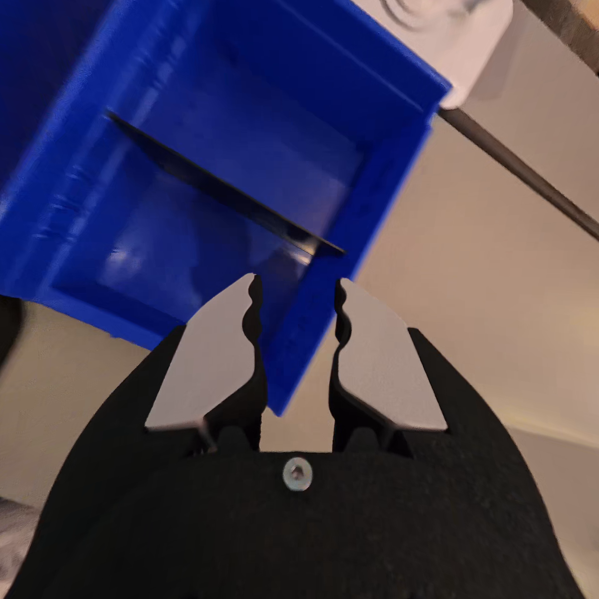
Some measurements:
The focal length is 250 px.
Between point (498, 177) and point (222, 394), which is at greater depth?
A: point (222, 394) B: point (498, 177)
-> B
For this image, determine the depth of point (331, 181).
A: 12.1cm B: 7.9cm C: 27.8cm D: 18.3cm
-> C
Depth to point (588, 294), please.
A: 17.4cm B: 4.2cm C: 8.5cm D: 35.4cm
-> D
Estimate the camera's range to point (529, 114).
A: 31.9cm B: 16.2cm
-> A
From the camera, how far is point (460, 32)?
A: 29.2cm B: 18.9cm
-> A
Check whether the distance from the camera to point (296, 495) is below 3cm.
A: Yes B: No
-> B
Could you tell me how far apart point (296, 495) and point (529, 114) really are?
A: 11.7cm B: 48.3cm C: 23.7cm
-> B
